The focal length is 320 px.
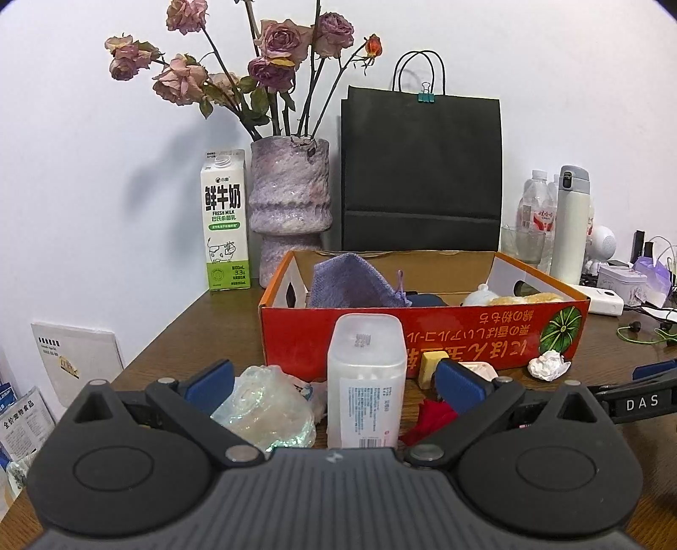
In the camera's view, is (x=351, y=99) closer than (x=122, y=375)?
No

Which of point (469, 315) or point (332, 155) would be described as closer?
point (469, 315)

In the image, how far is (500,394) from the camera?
83mm

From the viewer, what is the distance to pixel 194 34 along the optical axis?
463mm

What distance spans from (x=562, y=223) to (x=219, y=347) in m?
0.566

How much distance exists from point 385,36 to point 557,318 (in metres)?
0.571

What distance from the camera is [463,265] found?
47.2 cm

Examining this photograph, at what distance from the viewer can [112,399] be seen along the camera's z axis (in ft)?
0.229

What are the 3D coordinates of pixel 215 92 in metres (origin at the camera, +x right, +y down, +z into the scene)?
(-0.175, -0.277, 0.376)

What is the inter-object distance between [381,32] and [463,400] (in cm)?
64.5

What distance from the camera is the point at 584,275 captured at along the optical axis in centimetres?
54.1

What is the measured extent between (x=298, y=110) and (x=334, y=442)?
540mm

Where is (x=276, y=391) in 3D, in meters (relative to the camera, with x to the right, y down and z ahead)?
(-0.034, 0.063, 0.173)

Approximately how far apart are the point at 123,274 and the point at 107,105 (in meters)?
0.413

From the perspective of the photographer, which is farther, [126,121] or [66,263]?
[66,263]

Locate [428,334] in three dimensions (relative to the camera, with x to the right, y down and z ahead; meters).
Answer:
(0.077, 0.043, 0.253)

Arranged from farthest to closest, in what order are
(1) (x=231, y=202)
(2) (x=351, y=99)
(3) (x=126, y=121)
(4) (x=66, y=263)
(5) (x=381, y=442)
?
1. (4) (x=66, y=263)
2. (3) (x=126, y=121)
3. (1) (x=231, y=202)
4. (2) (x=351, y=99)
5. (5) (x=381, y=442)

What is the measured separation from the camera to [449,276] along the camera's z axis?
478 mm

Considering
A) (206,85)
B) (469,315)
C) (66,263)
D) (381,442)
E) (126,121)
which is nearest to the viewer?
(381,442)

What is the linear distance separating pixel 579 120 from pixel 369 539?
0.836m

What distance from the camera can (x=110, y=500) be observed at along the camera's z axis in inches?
1.39

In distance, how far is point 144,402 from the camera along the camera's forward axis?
80 mm

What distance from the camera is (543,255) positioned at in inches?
19.17
